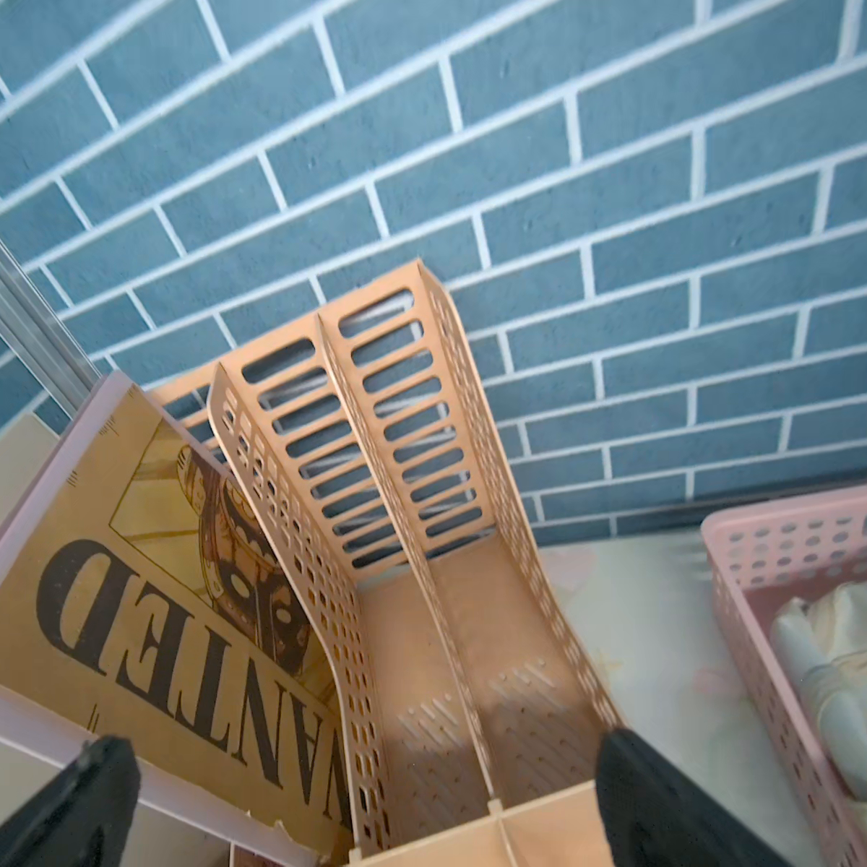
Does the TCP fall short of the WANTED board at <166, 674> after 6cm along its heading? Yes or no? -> Yes.
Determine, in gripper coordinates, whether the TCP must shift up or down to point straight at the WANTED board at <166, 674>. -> Down.
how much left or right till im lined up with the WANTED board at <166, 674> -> Left by 3.9in.
